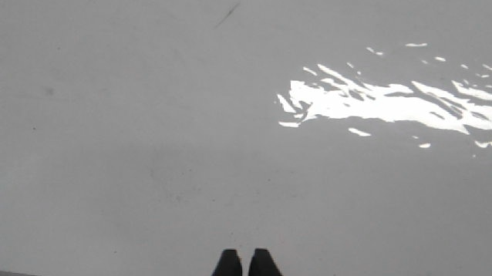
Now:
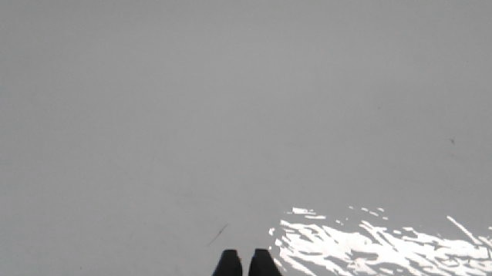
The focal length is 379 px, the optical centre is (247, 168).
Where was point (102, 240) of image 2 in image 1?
[80, 15]
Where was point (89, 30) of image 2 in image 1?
out of view
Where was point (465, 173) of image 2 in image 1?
out of view
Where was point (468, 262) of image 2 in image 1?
out of view
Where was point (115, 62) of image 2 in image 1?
out of view
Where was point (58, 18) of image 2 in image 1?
out of view
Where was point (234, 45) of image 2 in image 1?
out of view
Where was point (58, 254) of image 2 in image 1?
[28, 30]
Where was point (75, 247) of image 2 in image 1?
[49, 23]
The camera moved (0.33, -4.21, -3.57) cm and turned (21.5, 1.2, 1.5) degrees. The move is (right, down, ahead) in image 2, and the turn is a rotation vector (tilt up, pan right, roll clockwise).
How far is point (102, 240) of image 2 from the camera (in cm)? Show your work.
Match in image 1: (80, 15)
Lens distortion: small
Without the rotation = (80, 15) rotated by (-21.5, -1.2, -1.5) degrees = (81, 168)
Shift in y = 168 - 240 = -72 px
Pixels from centre = 168 - 168 = 0 px
Depth = (focal length * move down - pixels from centre * move ahead) / shift = (379 * (-4.21) - 0 * (-3.57)) / (-72) = (-1595.59 - 0) / (-72) = -1595.59 / (-72) = 22.2 cm
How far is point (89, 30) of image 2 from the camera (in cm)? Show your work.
Match in image 1: out of view, so can't triangulate
Estimated depth: about 33.4 cm
